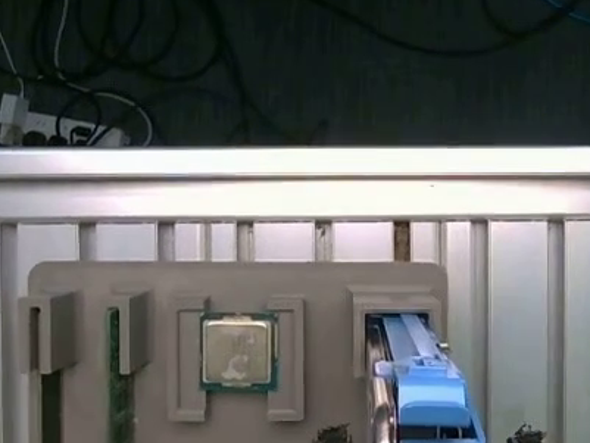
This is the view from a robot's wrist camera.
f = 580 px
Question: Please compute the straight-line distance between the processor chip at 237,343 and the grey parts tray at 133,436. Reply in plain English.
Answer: Between the processor chip at 237,343 and the grey parts tray at 133,436, the distance is 3 in.

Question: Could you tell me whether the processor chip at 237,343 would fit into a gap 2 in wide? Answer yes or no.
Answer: Yes

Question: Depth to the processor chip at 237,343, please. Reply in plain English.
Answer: The z-distance from the camera to the processor chip at 237,343 is 11 in.

